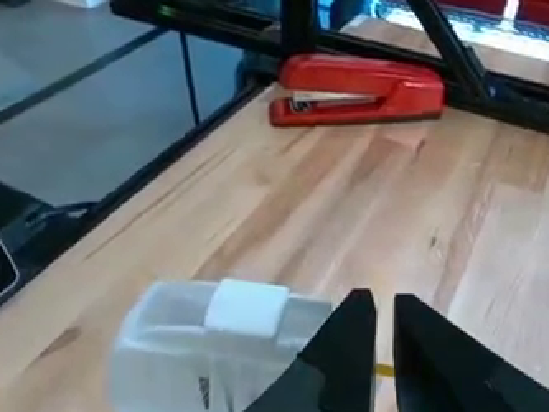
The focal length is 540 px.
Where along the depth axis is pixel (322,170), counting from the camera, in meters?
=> 0.476
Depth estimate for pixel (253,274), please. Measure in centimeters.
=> 39.1
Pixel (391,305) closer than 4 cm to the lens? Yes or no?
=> no
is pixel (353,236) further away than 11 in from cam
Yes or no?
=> yes
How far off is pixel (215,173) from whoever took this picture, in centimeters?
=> 47.7
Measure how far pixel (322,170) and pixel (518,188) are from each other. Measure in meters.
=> 0.176
